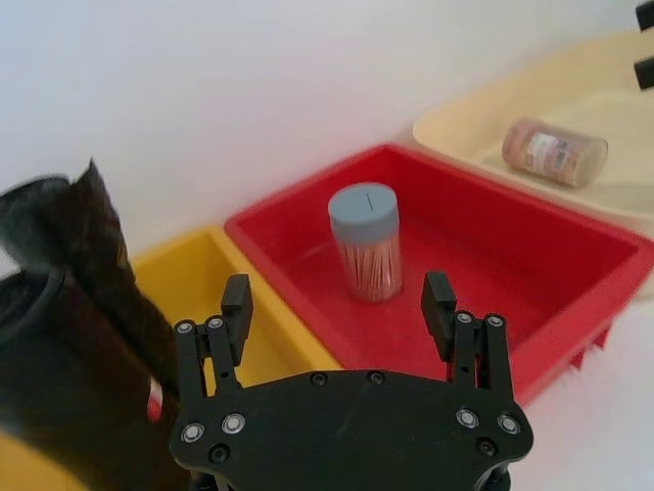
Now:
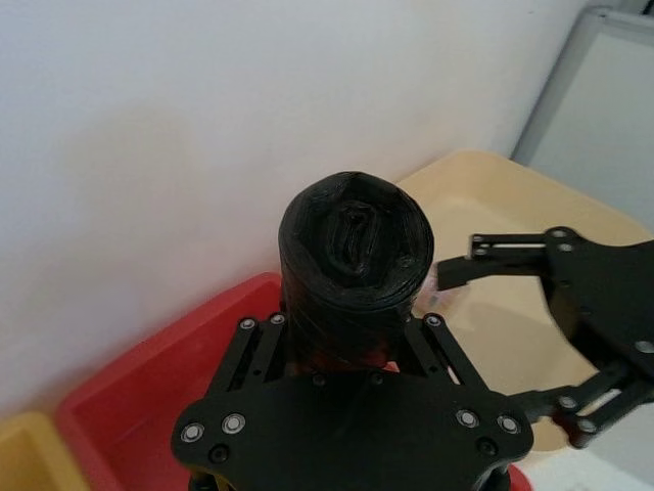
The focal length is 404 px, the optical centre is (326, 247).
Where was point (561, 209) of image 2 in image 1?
out of view
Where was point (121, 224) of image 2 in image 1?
[250, 82]
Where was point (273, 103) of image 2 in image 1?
out of view
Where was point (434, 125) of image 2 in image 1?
[538, 16]
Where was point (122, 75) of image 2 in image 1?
out of view
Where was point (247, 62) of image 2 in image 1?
out of view
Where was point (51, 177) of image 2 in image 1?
[204, 37]
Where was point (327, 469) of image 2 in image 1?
on the gripper
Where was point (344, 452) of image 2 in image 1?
on the gripper
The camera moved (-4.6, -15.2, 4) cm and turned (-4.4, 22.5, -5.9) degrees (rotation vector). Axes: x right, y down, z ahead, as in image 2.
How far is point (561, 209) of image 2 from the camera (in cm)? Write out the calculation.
Match in image 1: out of view, so can't triangulate
Depth ≈ 52.0 cm
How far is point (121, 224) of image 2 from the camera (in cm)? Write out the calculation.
Match in image 1: (250, 82)
Lens distortion: small
With the camera's turn undone = (250, 82) rotated by (4.4, -22.5, 5.9) degrees = (80, -5)
Parallax in y = -5 - 224 = -229 px
Pixels from centre = -5 - 247 = -252 px
Depth = (focal length × move down - pixels from centre × move ahead) / parallax = (404 × (-15.2) - (-252) × 4) / (-229) = (-6140.8 - (-1008)) / (-229) = -5132.8 / (-229) = 22.4 cm
